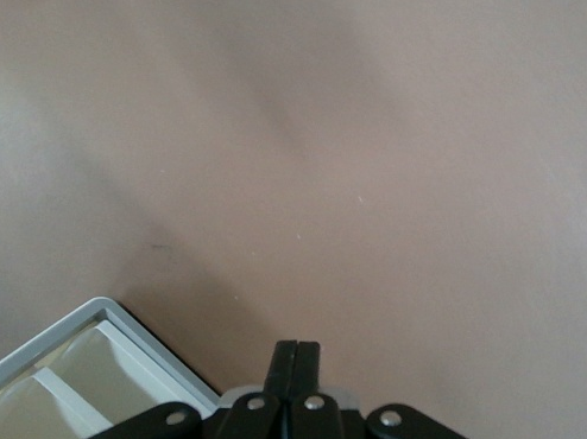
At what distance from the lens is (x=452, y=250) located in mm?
304

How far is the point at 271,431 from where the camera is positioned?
109 millimetres

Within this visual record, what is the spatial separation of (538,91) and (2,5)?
39.6 centimetres

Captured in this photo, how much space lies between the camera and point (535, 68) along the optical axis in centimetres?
25.2

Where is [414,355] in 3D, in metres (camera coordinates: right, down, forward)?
(0.091, 0.102, 0.341)

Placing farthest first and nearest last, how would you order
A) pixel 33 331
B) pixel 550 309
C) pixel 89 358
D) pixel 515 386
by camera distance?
pixel 33 331 → pixel 89 358 → pixel 515 386 → pixel 550 309

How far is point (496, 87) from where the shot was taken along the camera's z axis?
26.3cm

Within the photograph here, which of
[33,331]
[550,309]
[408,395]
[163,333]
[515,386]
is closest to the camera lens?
[550,309]

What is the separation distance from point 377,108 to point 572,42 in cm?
11.6

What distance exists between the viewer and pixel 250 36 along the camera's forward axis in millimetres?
307

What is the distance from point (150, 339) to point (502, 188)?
32.1cm

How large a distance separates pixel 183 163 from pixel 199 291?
0.360 ft

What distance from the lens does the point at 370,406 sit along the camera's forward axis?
1.216 ft

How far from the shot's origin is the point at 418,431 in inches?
4.11

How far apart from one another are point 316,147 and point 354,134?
0.093 ft

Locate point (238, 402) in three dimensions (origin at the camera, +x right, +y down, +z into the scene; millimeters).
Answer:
(-14, 48, 121)

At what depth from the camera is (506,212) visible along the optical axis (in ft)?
0.931

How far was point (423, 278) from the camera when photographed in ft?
1.044

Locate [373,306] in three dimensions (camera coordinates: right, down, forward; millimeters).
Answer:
(60, 65, 340)

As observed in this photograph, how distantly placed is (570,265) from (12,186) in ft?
1.504

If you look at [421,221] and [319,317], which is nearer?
[421,221]

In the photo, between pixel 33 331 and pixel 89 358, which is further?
pixel 33 331
